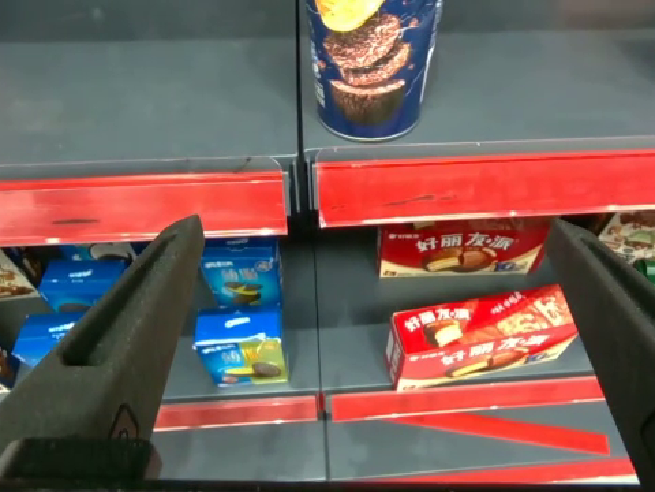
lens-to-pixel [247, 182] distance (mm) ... 261
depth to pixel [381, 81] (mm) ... 235
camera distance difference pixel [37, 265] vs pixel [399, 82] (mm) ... 412
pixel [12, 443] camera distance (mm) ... 63
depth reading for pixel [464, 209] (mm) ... 272
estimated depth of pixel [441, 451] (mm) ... 727
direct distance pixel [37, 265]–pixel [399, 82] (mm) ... 621
